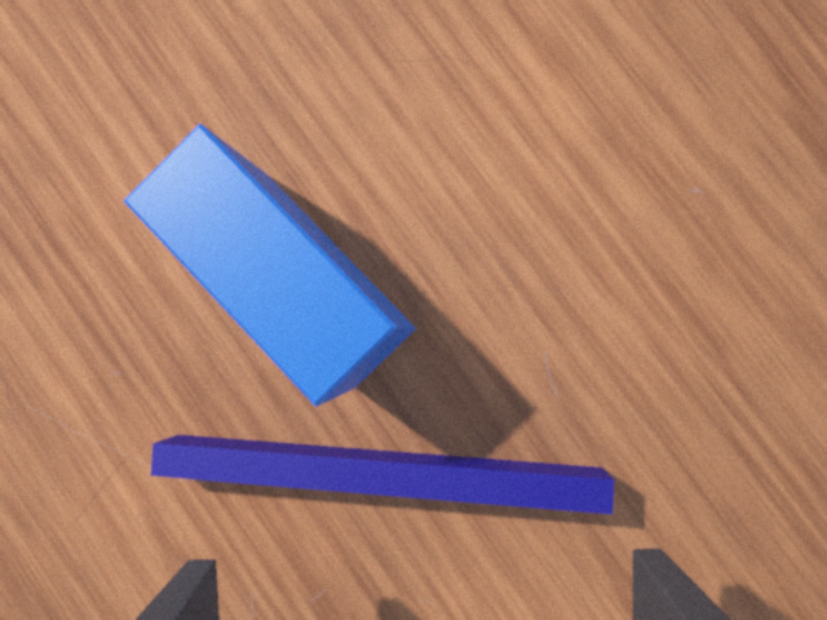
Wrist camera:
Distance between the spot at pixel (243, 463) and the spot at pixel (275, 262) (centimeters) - 6cm
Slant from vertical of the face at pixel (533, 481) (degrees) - 89°
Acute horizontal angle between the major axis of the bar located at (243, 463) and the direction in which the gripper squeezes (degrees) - 5°
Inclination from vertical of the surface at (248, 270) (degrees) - 90°
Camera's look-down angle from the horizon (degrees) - 85°
